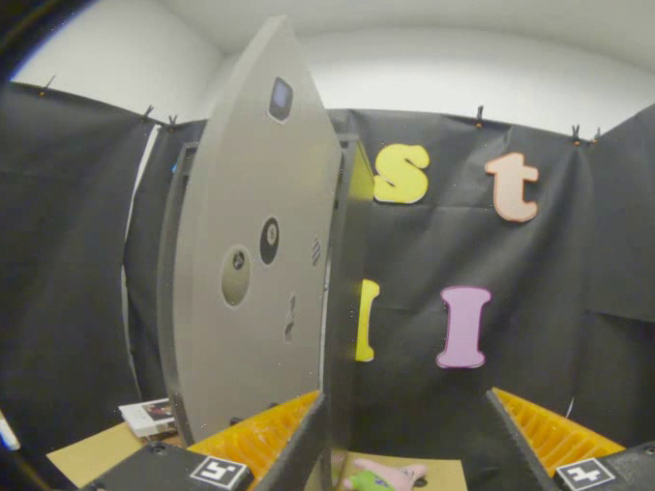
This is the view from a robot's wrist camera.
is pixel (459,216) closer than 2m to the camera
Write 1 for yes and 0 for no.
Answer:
1
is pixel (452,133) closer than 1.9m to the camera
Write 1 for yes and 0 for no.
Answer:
1
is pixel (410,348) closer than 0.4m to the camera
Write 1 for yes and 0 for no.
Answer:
0
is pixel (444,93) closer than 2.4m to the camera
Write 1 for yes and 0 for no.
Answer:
1
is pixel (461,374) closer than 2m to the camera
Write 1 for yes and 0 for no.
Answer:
1
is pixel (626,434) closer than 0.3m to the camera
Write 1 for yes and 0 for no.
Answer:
0
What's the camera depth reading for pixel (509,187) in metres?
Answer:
Pixel (509,187) sits about 0.908m away.
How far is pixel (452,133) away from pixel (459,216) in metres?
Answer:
Just about 0.366m.
